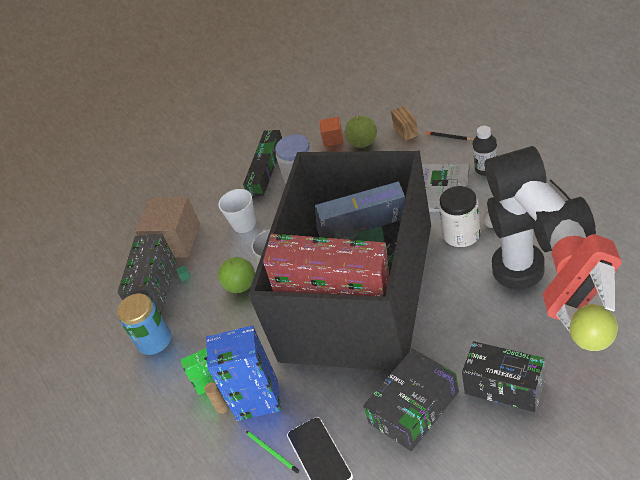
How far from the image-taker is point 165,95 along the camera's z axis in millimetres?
2297

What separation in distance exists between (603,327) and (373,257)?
0.384 meters

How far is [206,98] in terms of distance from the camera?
2.244 metres

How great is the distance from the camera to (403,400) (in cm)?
138.2

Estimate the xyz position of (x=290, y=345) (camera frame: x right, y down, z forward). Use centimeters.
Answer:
(-5.7, 20.3, 151.3)

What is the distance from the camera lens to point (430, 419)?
54.75 inches

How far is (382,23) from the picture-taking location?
231.5 cm

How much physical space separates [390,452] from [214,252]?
66.3 cm

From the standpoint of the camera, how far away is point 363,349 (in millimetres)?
1468

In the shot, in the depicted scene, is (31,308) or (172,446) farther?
(31,308)

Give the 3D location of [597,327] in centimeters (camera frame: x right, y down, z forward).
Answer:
(40.6, 12.8, 115.1)

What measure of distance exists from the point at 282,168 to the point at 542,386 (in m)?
0.795

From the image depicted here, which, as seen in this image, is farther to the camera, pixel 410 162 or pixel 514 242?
pixel 410 162

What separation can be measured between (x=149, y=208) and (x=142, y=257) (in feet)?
0.506

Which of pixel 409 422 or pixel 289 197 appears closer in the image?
pixel 409 422

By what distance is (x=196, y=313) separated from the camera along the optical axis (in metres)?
1.704

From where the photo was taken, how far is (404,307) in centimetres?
146.2
